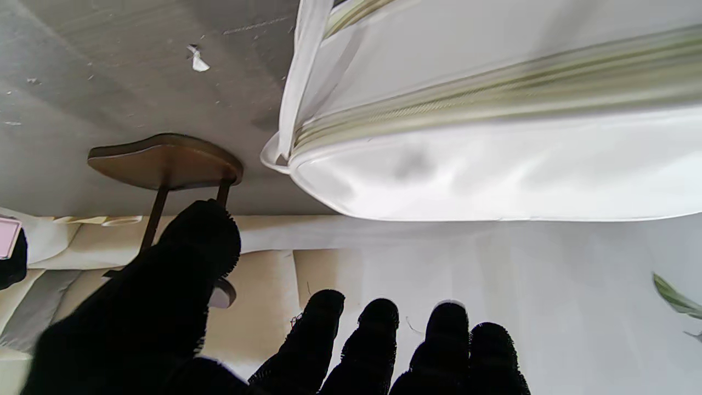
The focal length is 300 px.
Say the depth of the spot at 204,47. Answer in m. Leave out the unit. 0.234
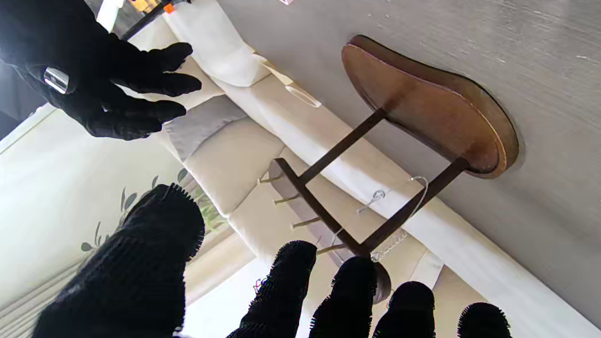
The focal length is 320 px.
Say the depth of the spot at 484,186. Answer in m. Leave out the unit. 0.365
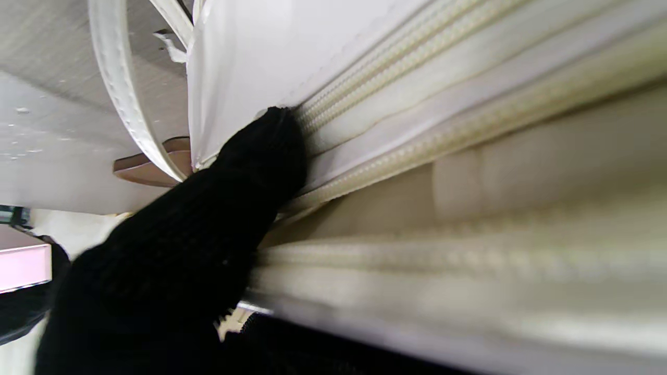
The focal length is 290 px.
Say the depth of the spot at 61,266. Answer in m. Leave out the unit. 0.249
